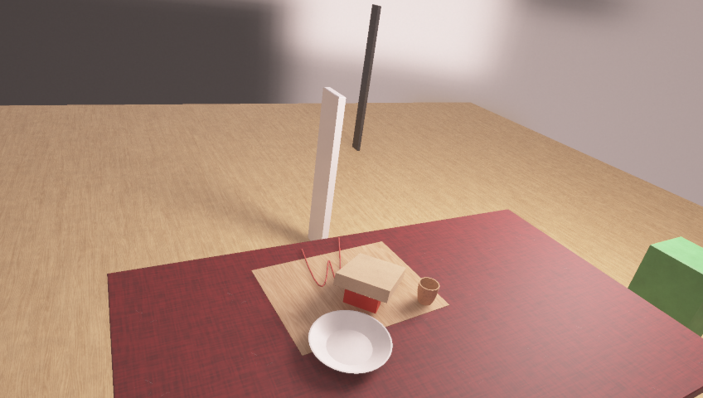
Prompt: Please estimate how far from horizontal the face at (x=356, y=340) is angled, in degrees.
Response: 0

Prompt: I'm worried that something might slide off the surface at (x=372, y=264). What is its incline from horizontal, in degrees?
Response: 17

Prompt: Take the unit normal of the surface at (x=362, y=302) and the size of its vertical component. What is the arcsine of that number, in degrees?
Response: 0

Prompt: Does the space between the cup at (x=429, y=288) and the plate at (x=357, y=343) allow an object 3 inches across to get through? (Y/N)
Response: Y

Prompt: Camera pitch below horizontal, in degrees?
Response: 27

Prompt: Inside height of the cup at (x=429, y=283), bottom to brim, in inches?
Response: 2

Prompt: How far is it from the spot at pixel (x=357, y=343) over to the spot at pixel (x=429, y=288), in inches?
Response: 9

